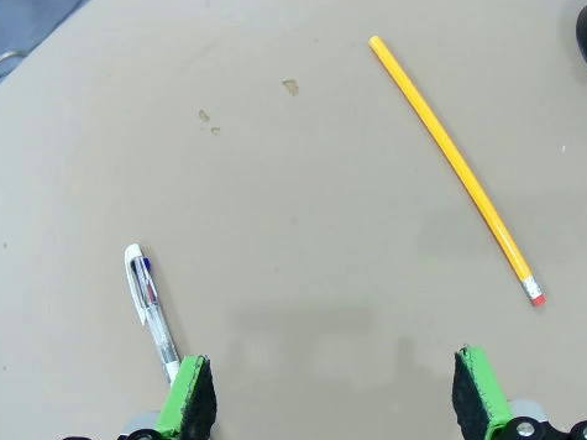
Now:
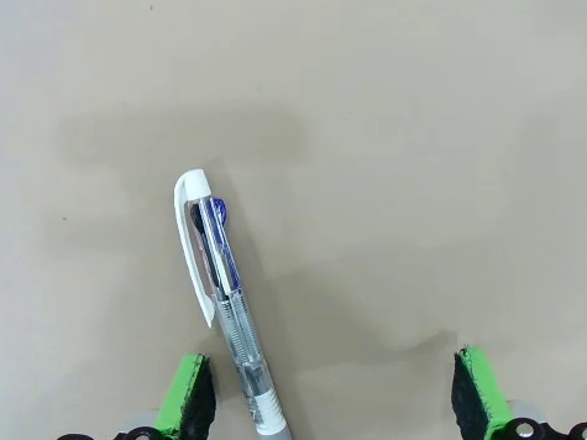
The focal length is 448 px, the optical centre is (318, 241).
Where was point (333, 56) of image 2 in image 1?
[193, 179]
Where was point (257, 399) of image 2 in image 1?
[168, 369]
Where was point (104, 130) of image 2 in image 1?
[97, 232]
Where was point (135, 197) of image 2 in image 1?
[111, 263]
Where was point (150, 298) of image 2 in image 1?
[118, 315]
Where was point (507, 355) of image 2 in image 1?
[325, 339]
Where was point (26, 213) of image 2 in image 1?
[63, 276]
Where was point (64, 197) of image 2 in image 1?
[80, 266]
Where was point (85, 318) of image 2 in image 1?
[89, 330]
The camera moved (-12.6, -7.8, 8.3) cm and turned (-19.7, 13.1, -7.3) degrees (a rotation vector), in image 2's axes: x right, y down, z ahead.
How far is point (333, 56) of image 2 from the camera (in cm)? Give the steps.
Same point in image 1: (193, 179)
Lens distortion: too large to triangulate
Estimated depth ≈ 13.2 cm
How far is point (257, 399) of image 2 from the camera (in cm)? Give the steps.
Same point in image 1: (168, 369)
Lens distortion: too large to triangulate
Estimated depth ≈ 14.6 cm
